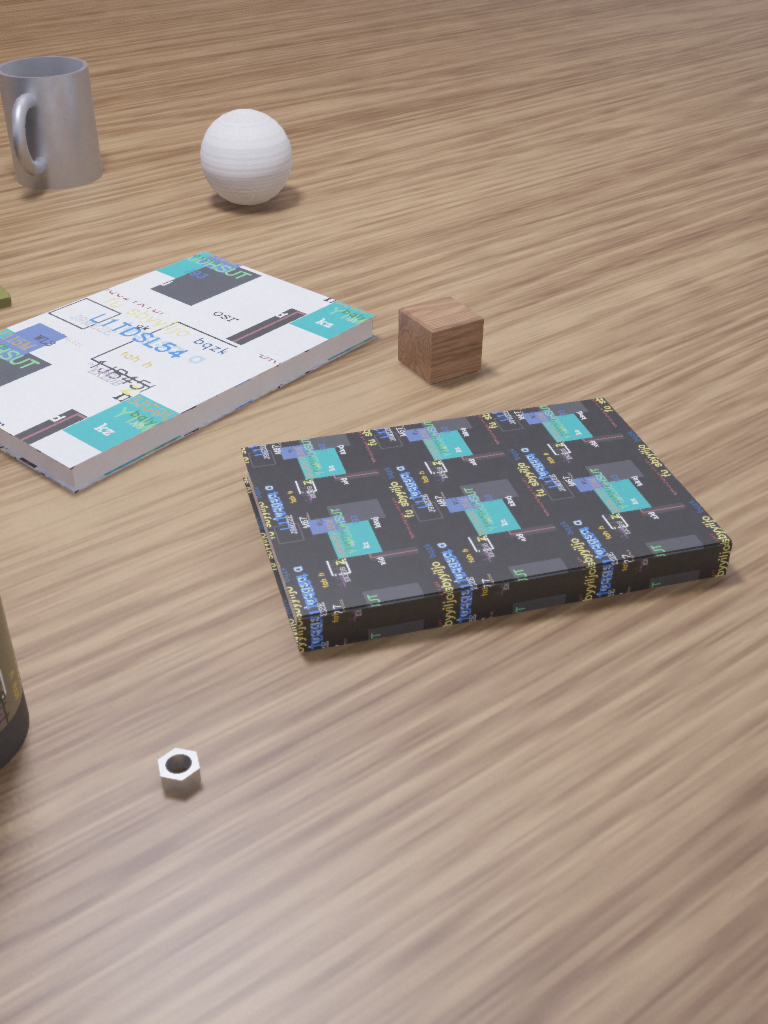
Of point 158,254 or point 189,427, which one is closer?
point 189,427

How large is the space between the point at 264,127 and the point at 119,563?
0.43 m

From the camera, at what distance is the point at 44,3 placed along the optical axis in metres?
1.43

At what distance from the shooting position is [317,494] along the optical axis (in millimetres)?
486

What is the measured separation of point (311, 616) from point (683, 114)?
79.4 cm

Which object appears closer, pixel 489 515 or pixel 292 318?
pixel 489 515

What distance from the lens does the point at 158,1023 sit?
30.6 cm

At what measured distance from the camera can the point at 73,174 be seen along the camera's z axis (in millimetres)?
854

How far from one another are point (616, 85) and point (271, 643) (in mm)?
876

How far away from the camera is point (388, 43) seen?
1.26m

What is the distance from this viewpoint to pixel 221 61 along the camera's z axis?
118.6cm

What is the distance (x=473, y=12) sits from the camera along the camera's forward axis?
1397 millimetres

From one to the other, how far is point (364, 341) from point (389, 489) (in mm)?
178

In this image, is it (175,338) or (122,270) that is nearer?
(175,338)

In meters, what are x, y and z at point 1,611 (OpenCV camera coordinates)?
(-0.125, 0.033, 0.367)

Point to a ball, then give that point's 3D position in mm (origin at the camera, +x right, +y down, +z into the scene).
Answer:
[246,157], at (-96, -248, 783)

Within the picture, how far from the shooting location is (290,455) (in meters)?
0.51

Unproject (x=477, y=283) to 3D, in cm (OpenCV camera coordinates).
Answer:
(6.0, -14.6, 71.5)
